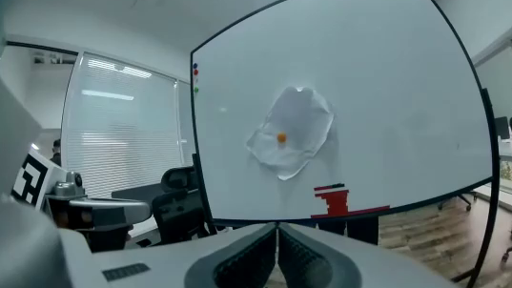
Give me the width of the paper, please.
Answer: about 0.293 m
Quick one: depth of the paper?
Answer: about 0.460 m
